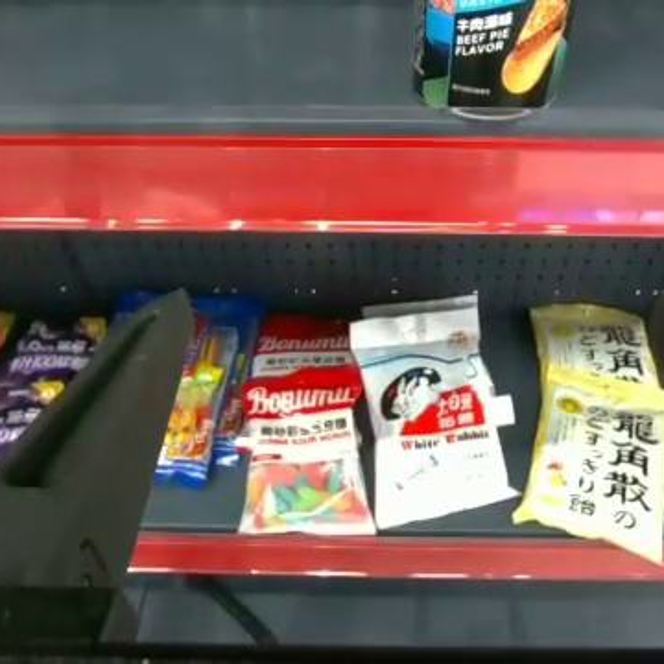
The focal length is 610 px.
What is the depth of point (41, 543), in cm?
7.2
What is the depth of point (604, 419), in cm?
62.6
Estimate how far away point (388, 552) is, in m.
0.57
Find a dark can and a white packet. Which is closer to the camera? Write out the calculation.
Dark can: pixel (491, 43), depth ≈ 23.4 cm
White packet: pixel (441, 478), depth ≈ 58.7 cm
Depths: 23.4 < 58.7
Closer to the camera: dark can
